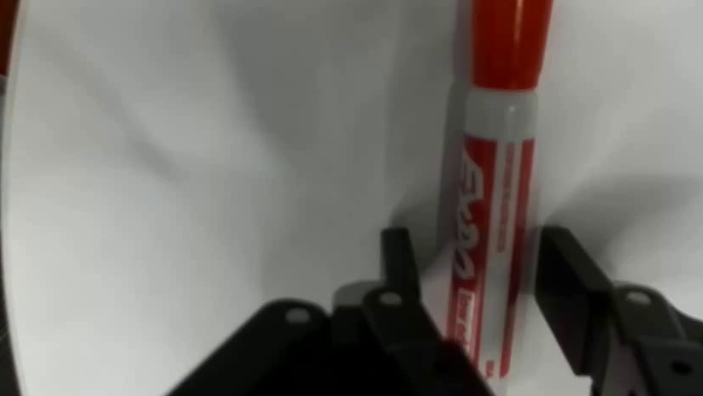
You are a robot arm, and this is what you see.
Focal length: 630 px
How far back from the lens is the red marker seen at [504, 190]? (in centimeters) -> 14.8 cm
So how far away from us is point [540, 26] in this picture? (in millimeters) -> 135 mm
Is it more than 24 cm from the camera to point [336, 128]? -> No
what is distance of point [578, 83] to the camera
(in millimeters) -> 151 mm
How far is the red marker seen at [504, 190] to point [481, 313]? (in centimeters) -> 3.4 cm
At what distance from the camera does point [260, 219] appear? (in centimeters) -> 16.7 cm
